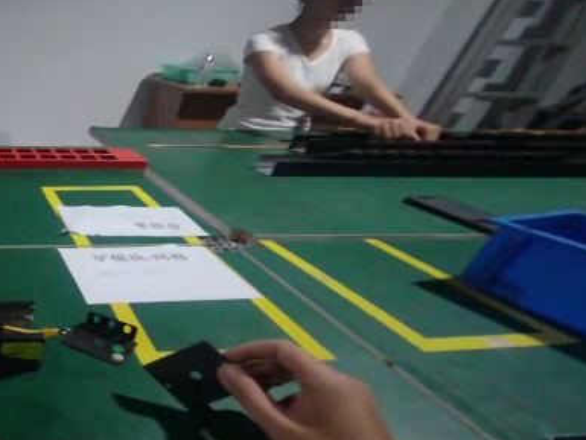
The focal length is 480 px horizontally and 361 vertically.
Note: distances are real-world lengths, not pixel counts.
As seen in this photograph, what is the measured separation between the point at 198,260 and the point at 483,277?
1.116 feet

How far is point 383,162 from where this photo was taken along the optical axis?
1386mm

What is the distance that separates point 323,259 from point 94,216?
0.323 meters

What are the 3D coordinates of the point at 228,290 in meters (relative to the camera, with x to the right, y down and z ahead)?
(-0.062, 0.112, 0.641)

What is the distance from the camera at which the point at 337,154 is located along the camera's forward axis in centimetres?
131.4

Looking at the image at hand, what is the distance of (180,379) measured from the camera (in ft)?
1.338

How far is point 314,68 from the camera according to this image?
1.851 m

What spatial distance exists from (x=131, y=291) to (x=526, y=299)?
47.5 centimetres

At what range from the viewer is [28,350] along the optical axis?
0.366m

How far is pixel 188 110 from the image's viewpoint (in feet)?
9.720

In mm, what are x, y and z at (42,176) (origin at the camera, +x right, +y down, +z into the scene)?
(-408, -114, 844)

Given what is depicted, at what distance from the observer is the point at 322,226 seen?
0.954 metres

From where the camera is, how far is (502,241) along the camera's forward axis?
81.3cm

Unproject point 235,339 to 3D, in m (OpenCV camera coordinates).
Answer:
(-0.046, 0.162, 0.544)

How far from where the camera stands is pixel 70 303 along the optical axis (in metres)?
0.496

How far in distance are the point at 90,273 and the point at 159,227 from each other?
20.6cm
